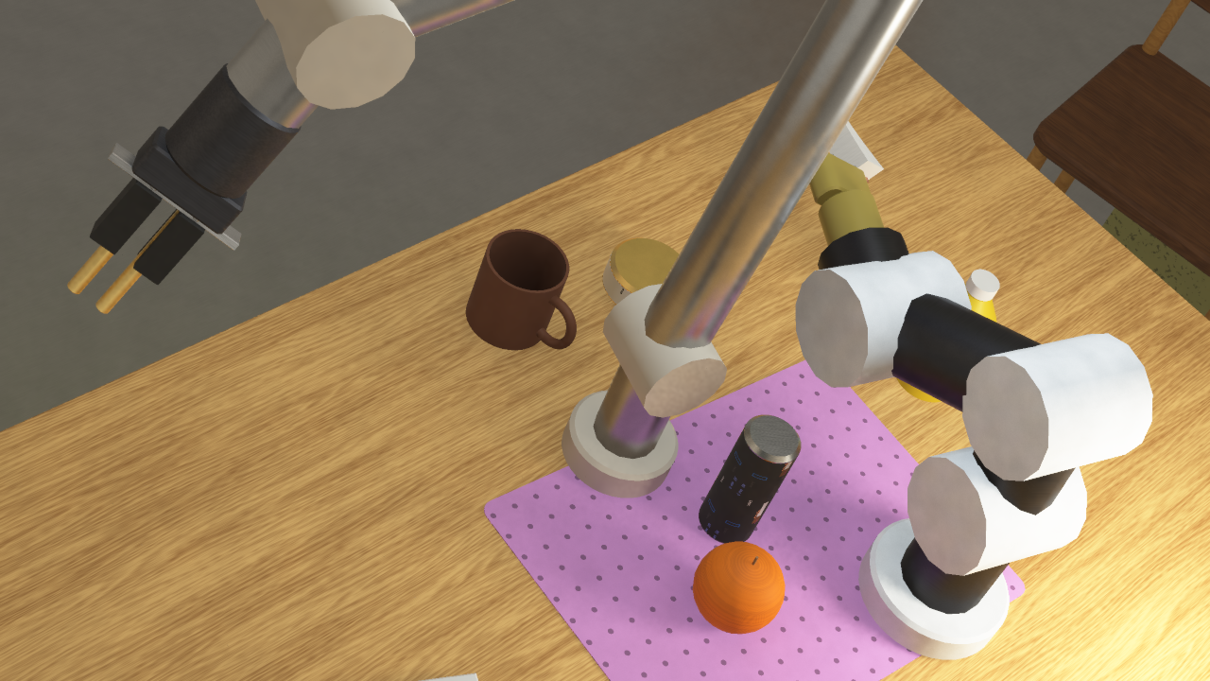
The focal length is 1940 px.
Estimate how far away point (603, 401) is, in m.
1.755
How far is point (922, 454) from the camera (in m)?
1.919
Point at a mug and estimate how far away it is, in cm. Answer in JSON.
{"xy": [514, 306], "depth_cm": 180.7}
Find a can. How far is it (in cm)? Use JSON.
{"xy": [750, 479], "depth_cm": 169.7}
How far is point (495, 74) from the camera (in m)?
3.561
